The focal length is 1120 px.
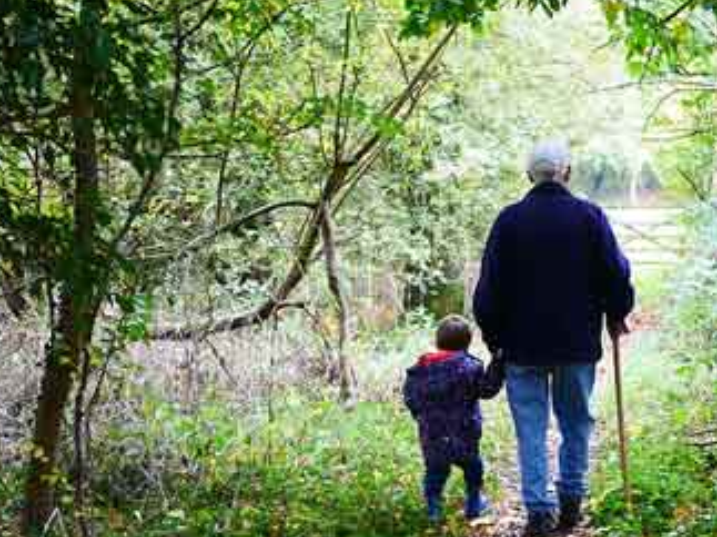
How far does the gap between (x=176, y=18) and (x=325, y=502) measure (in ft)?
10.1

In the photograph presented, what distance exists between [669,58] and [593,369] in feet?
6.75

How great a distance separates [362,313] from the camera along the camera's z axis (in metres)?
13.2

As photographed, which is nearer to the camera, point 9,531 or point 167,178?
point 9,531

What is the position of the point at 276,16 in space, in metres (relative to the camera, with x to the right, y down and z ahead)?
(-0.44, -1.37, 6.21)

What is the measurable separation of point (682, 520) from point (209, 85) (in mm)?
3553

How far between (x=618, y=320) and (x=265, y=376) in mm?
2939

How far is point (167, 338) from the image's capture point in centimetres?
834

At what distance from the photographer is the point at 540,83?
13.1 metres

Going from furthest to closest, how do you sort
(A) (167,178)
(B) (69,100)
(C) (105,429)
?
1. (A) (167,178)
2. (C) (105,429)
3. (B) (69,100)

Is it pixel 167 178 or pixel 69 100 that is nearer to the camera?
pixel 69 100

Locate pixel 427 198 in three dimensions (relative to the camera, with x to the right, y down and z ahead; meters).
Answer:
(0.82, -0.83, 13.28)

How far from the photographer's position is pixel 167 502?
664 cm

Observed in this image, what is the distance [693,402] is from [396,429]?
255 centimetres

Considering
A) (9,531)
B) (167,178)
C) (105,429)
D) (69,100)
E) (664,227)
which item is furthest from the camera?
(664,227)

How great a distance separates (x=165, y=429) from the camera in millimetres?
7326

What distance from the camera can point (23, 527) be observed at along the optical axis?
5.76 metres

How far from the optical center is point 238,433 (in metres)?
7.81

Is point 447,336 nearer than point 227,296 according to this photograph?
Yes

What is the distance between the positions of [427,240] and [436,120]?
1.89 m

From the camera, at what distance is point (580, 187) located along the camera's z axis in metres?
25.9

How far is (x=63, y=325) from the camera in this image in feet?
17.7

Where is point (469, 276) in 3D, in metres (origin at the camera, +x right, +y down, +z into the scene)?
(1.50, 0.10, 15.13)
